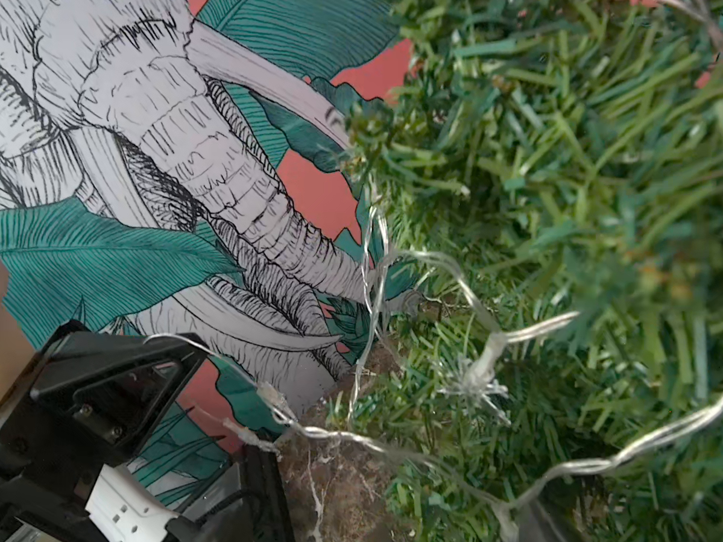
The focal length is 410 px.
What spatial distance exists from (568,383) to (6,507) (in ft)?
1.011

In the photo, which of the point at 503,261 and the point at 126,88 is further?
the point at 126,88

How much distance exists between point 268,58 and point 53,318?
18.29 inches

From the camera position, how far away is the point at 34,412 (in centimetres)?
20.5

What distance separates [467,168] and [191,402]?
0.687 m

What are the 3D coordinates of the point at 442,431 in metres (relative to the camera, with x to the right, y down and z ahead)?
(0.031, 0.056, 0.146)

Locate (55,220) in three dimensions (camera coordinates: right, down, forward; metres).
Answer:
(-0.411, -0.061, 0.570)

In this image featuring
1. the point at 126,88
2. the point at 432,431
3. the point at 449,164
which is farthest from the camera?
the point at 126,88

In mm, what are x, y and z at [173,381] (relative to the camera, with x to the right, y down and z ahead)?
(-106, 60, 232)

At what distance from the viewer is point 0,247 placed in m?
0.558

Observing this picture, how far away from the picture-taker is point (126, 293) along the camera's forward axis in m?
0.616

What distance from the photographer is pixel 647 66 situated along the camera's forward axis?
93mm

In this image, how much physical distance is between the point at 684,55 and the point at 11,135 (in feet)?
2.256

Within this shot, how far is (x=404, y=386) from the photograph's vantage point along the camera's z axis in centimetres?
14.7

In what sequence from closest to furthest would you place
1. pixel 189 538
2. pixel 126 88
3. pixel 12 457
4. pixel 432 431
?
pixel 432 431 → pixel 12 457 → pixel 189 538 → pixel 126 88

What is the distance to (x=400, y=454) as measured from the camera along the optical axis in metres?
0.150

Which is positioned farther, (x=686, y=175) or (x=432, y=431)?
(x=432, y=431)

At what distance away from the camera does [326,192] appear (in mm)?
685

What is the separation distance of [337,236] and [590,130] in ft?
2.043

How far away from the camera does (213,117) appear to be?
0.608 m

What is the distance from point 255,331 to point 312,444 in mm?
201

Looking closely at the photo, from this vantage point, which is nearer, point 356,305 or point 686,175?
point 686,175

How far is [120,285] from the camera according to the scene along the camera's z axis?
61.1 cm
